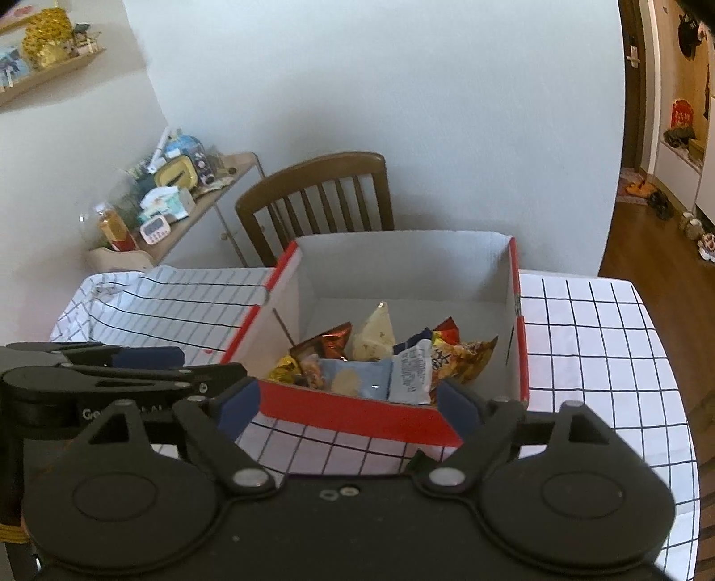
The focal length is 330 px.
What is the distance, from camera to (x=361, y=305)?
472 mm

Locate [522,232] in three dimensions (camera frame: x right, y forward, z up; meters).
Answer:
(0.626, 1.080, 0.263)

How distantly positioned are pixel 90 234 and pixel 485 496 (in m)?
1.087

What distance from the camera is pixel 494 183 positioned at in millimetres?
981

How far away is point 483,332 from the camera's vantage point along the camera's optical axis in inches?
15.34

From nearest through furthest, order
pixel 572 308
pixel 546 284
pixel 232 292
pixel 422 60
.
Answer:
pixel 572 308
pixel 546 284
pixel 232 292
pixel 422 60

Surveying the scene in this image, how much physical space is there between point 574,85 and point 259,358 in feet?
3.539

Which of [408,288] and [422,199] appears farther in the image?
[422,199]

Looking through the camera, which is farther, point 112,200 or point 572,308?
point 112,200

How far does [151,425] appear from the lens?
73mm

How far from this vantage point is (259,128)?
1.030 metres

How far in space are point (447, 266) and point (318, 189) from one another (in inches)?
26.64

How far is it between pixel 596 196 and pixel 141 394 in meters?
1.282

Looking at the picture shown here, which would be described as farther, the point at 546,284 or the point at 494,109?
the point at 494,109

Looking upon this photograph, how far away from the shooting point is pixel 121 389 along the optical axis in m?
0.105

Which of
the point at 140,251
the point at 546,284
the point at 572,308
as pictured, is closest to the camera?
the point at 572,308

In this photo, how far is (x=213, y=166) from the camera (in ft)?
3.514

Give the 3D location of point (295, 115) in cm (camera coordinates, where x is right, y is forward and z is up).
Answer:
(-18.6, 96.9, 63.1)

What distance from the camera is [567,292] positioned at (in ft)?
1.296

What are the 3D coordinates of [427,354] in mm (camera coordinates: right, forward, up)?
(67, 286, -44)

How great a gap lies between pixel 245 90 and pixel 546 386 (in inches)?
46.22

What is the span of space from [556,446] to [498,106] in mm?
1037

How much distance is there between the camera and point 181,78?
90.3 centimetres
